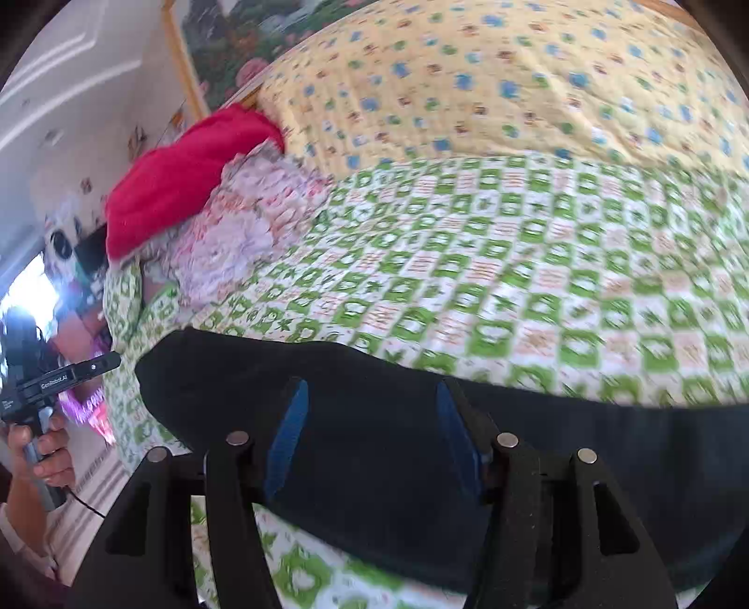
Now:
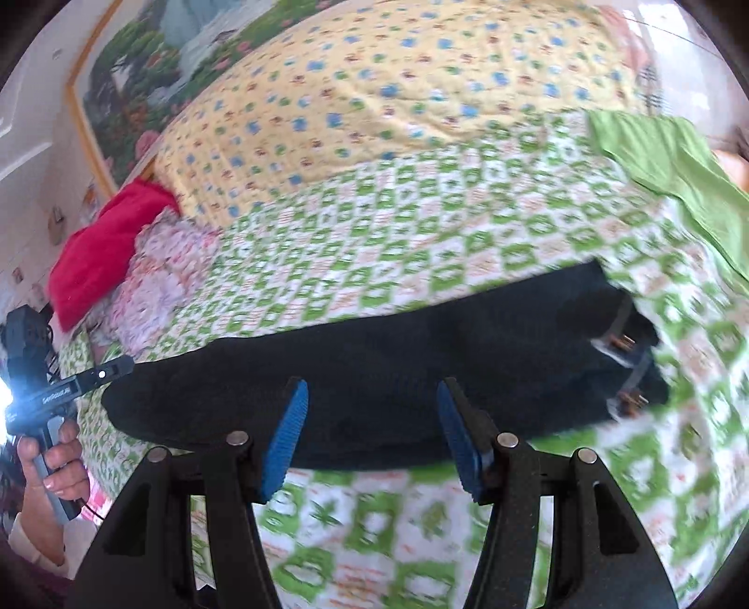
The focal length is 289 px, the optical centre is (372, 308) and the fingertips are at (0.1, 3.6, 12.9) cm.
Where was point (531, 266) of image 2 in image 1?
[729, 372]
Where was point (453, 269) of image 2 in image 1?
[661, 343]
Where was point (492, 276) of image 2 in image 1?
[700, 372]
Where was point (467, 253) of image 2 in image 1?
[671, 325]
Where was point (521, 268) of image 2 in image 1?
[721, 370]
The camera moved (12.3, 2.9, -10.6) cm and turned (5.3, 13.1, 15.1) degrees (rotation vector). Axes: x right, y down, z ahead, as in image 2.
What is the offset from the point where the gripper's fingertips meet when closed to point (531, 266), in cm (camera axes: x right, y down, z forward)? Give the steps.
In image 1: (729, 372)
Lens distortion: too large to triangulate
Estimated depth ≈ 25.0 cm
Right of the camera ≈ 15.6 cm
Down from the camera ≈ -4.1 cm
From the fingertips = (right, down, depth) − fingertips = (15.6, -4.1, 25.0) − (0.1, 3.6, 12.9) = (15.5, -7.7, 12.1) cm
Would the fingertips close on that exact spot? no
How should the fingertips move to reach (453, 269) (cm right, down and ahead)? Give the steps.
In image 1: (661, 343)
Lens distortion: too large to triangulate
Estimated depth ≈ 30.6 cm
Right of the camera ≈ 8.9 cm
Down from the camera ≈ -4.3 cm
From the fingertips = (right, down, depth) − fingertips = (8.9, -4.3, 30.6) − (0.1, 3.6, 12.9) = (8.8, -7.9, 17.7) cm
Would the fingertips close on that exact spot? no
